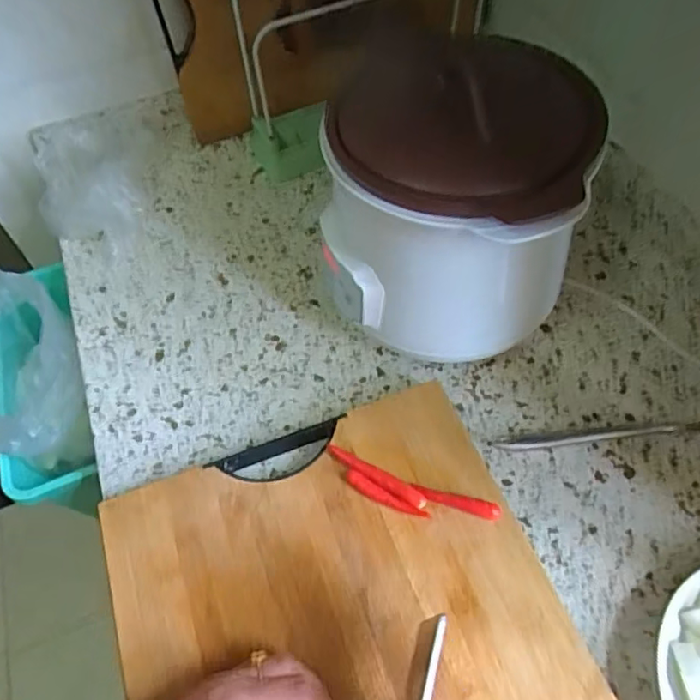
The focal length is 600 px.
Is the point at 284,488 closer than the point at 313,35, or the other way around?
the point at 284,488

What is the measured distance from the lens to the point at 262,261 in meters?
0.633

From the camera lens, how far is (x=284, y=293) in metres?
0.606

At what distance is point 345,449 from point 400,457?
44 mm

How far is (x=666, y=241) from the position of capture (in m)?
0.601

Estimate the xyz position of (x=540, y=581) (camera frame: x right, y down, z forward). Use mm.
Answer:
(132, 160, 414)

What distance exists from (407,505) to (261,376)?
0.189m

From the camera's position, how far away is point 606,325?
1.847 ft

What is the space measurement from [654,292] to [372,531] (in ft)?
1.201

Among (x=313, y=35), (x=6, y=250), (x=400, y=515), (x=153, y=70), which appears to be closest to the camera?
(x=400, y=515)

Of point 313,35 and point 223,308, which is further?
point 313,35

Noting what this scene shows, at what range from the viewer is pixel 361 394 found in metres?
0.536

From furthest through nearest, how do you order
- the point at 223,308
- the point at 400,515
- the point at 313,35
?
1. the point at 313,35
2. the point at 223,308
3. the point at 400,515

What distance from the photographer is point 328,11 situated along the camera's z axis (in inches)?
23.36

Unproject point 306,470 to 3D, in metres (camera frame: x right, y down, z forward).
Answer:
(-0.034, 0.095, 0.470)

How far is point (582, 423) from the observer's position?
50.5 cm

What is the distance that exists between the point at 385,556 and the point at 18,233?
696 mm

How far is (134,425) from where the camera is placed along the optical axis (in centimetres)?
53.0

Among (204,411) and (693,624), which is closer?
(693,624)

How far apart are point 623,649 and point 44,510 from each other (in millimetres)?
1265

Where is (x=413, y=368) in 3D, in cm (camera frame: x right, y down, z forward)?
(5.8, 1.7, 55.0)

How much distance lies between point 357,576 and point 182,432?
0.670 ft

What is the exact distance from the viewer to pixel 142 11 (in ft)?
2.227
